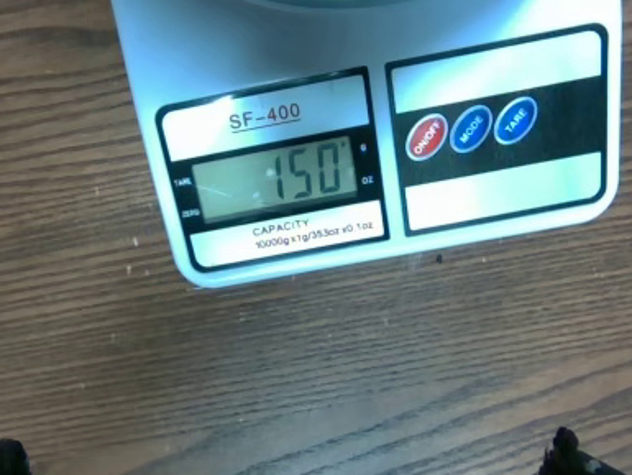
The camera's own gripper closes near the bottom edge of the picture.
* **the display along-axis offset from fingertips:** 10.2cm
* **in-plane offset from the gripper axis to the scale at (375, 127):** 2.6cm right; 4.2cm up
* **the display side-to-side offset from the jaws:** 0.4cm left
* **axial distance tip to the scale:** 10.5cm
